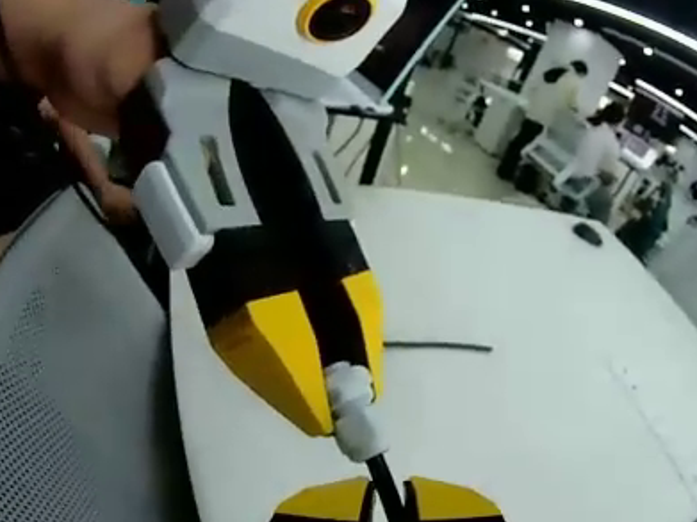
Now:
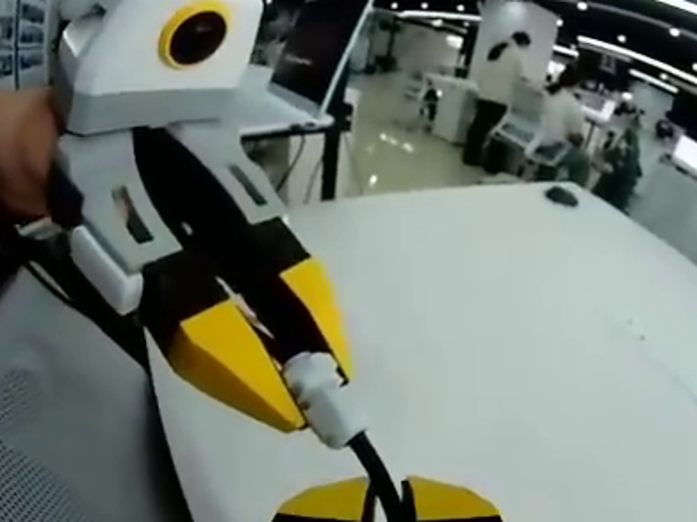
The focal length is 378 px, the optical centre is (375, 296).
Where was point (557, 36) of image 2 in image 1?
[616, 74]
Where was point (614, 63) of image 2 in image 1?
[666, 114]
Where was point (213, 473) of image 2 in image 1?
[216, 428]
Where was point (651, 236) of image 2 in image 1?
[663, 293]
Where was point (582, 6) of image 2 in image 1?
[647, 51]
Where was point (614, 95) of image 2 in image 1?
[658, 145]
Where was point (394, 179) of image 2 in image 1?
[428, 175]
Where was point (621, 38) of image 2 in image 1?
[678, 92]
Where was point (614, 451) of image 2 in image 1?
[587, 488]
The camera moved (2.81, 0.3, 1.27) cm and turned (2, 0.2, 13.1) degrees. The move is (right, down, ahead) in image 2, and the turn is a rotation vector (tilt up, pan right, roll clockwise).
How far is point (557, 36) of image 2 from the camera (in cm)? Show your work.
Match in image 1: (616, 74)
Lens distortion: too large to triangulate
Estimated depth: about 420.2 cm
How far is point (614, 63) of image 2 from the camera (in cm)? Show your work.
Match in image 1: (666, 114)
Lens distortion: too large to triangulate
Estimated depth: about 237.6 cm
